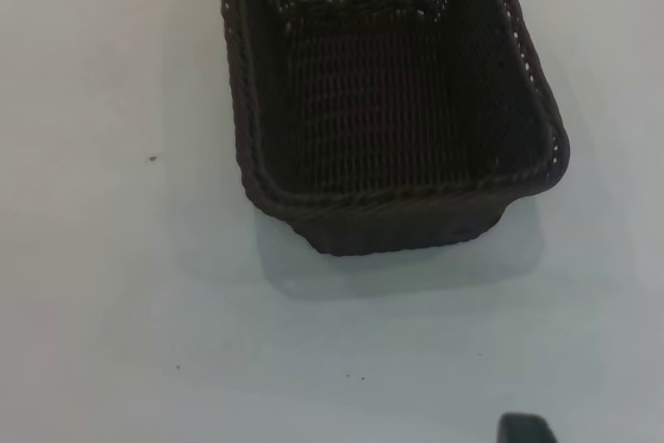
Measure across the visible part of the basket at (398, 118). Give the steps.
Real span ≈ 19.1 cm
Edges: (235, 130), (553, 98)
Span in the image = sqrt((553 - 235)^2 + (130 - 98)^2) = 320 px
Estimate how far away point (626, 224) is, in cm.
52.9
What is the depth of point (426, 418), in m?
0.45
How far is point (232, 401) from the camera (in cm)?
44.5
